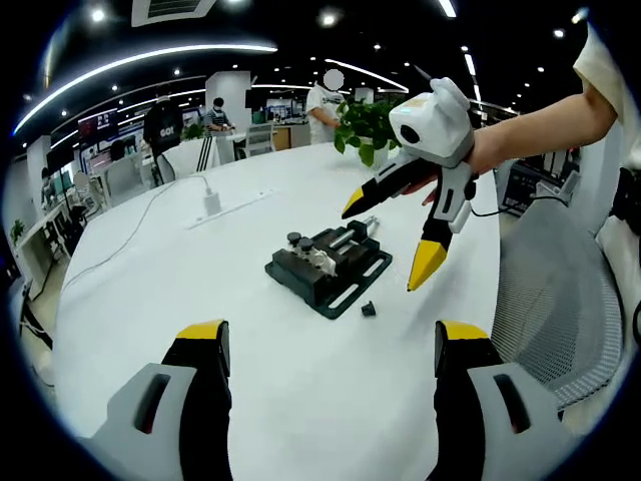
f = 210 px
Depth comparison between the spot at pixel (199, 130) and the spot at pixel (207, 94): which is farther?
the spot at pixel (207, 94)

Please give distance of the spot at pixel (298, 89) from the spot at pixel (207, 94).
258 centimetres

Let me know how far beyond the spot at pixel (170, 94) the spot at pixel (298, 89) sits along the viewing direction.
153 centimetres

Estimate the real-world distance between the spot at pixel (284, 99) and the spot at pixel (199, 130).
333 centimetres

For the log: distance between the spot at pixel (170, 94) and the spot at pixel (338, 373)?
658 centimetres

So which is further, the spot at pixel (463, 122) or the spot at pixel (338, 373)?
the spot at pixel (338, 373)

